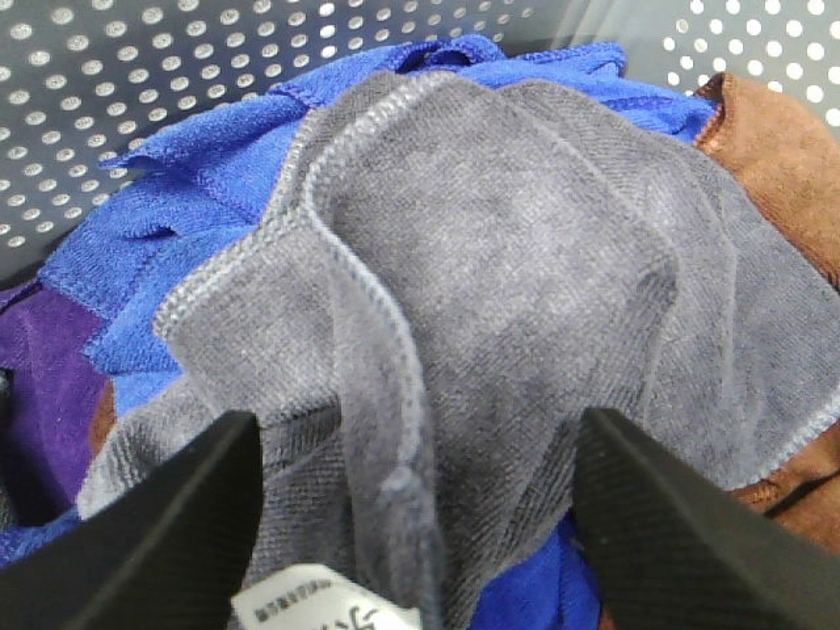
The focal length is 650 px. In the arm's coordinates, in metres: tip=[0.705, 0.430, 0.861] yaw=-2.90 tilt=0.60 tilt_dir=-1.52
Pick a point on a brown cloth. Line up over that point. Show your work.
Brown cloth: pixel (775, 158)
Where the gripper would land: (417, 456)
Gap right in the image ≈ 0.124 m
Gap up in the image ≈ 0.094 m
Image right, in the arm's axes = (cos(yaw), sin(yaw)) = (cos(-2.90), sin(-2.90)) = (-0.971, -0.239)
Image up, in the arm's axes = (-sin(yaw), cos(yaw)) = (0.239, -0.971)
Move = gap right × image right + gap up × image up = 0.124 × (-0.971, -0.239) + 0.094 × (0.239, -0.971) = (-0.098, -0.121) m
New position = tip + move = (0.705, 0.430) + (-0.098, -0.121) = (0.607, 0.309) m
Length of the move = √((-0.098)² + (-0.121)²) = 0.156 m
Lined up before moving (within 0.02 m)? 0.156 ≥ 0.02, so no
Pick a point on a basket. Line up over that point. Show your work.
Basket: pixel (133, 79)
Where the gripper would land: (417, 456)
Gap right in the image ≈ -0.077 m
Gap up in the image ≈ 0.105 m
Image right, in the arm's axes = (cos(yaw), sin(yaw)) = (cos(-2.90), sin(-2.90)) = (-0.971, -0.239)
Image up, in the arm's axes = (-sin(yaw), cos(yaw)) = (0.239, -0.971)
Move = gap right × image right + gap up × image up = -0.077 × (-0.971, -0.239) + 0.105 × (0.239, -0.971) = (0.100, -0.084) m
New position = tip + move = (0.705, 0.430) + (0.100, -0.084) = (0.805, 0.346) m
Length of the move = √(0.100² + (-0.084)²) = 0.131 m
Lined up before moving (within 0.02 m)? 0.131 ≥ 0.02, so no
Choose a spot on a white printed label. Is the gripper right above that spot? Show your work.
White printed label: pixel (316, 605)
Where the gripper would land: (417, 456)
Gap right in the image ≈ -0.017 m
Gap up in the image ≈ -0.024 m
Image right, in the arm's axes = (cos(yaw), sin(yaw)) = (cos(-2.90), sin(-2.90)) = (-0.971, -0.239)
Image up, in the arm's axes = (-sin(yaw), cos(yaw)) = (0.239, -0.971)
Move = gap right × image right + gap up × image up = -0.017 × (-0.971, -0.239) + (-0.024) × (0.239, -0.971) = (0.011, 0.027) m
New position = tip + move = (0.705, 0.430) + (0.011, 0.027) = (0.716, 0.457) m
Length of the move = √(0.011² + 0.027²) = 0.029 m
Lined up (within 0.02 m)? 0.029 ≥ 0.02, so no
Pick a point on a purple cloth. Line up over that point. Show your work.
Purple cloth: pixel (40, 381)
Where the gripper would land: (417, 456)
Gap right in the image ≈ -0.112 m
Gap up in the image ≈ 0.019 m
Image right, in the arm's axes = (cos(yaw), sin(yaw)) = (cos(-2.90), sin(-2.90)) = (-0.971, -0.239)
Image up, in the arm's axes = (-sin(yaw), cos(yaw)) = (0.239, -0.971)
Move = gap right × image right + gap up × image up = -0.112 × (-0.971, -0.239) + 0.019 × (0.239, -0.971) = (0.113, 0.008) m
New position = tip + move = (0.705, 0.430) + (0.113, 0.008) = (0.818, 0.438) m
Length of the move = √(0.113² + 0.008²) = 0.113 m
Lined up before moving (within 0.02 m)? 0.113 ≥ 0.02, so no
